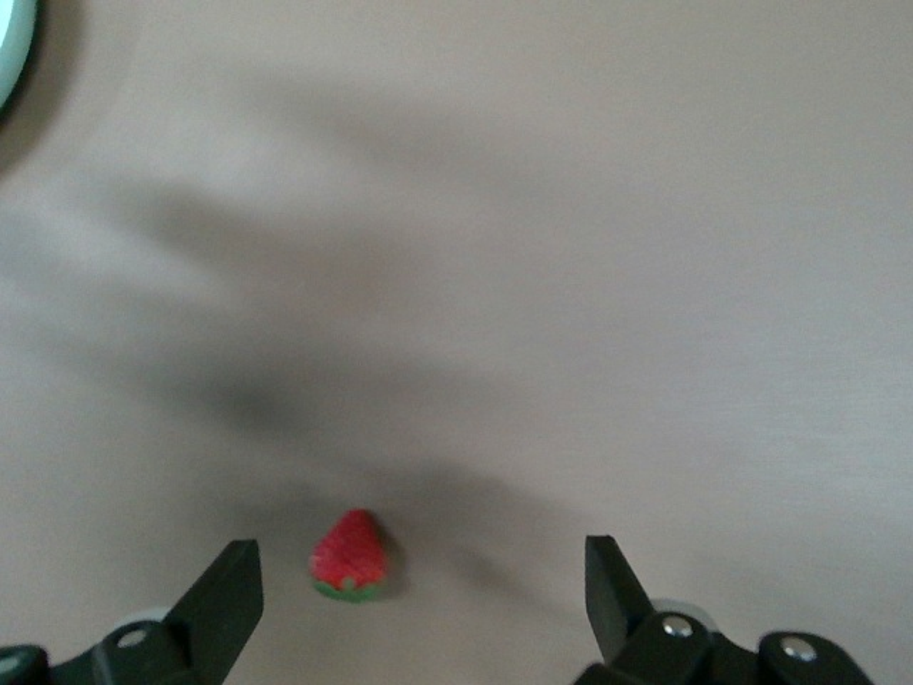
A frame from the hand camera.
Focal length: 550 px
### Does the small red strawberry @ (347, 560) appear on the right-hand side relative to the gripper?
No.

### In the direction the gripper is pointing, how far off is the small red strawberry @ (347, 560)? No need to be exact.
0.06 m.

